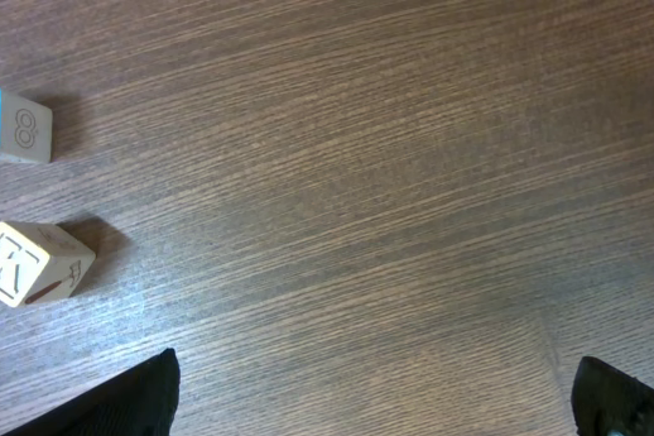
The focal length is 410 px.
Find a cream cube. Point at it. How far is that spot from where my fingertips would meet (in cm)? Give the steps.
Where the fingertips would meet: at (375, 376), depth ~ 9.5 cm
Cream cube: at (33, 259), depth ~ 18.5 cm
Ahead = object depth - fingertip depth = 18.5 - 9.5 = 9.0 cm
Right of the fingertips ~ -15.6 cm
Down from the fingertips ~ -1.9 cm
Total distance = sqrt(ahead**2 + right**2 + down**2) = sqrt(9.0**2 + (-15.6)**2 + (-1.9)**2) = 18.1 cm
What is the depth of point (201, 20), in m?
0.223
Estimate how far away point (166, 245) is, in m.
0.215
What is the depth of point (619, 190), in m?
0.213
